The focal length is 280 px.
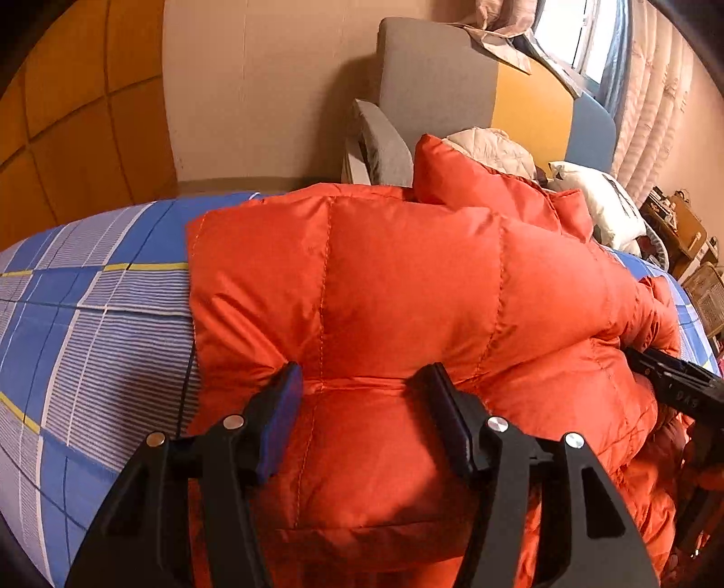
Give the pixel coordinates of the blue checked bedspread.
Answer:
[91,294]

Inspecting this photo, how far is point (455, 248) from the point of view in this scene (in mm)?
123

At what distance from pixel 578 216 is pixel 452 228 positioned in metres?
0.200

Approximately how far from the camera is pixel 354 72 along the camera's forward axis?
0.809 metres

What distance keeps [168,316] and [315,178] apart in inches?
47.38

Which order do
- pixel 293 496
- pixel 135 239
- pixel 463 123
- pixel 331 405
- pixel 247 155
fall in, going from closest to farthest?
pixel 293 496 → pixel 331 405 → pixel 135 239 → pixel 463 123 → pixel 247 155

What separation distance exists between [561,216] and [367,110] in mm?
617

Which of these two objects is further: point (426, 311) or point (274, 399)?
point (426, 311)

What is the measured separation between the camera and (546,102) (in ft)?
2.064

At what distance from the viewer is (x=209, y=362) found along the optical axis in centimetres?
11.8

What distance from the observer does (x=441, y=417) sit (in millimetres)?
93

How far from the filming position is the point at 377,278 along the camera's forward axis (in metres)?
0.119

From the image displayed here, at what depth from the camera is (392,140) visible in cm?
45.5

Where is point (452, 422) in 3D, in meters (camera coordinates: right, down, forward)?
(0.030, 0.038, 0.082)

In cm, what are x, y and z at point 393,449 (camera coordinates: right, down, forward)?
(1.2, 5.4, 9.4)

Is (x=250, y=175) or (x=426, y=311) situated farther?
(x=250, y=175)

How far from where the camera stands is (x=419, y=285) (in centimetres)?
11.9

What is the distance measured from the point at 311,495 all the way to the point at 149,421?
101 millimetres
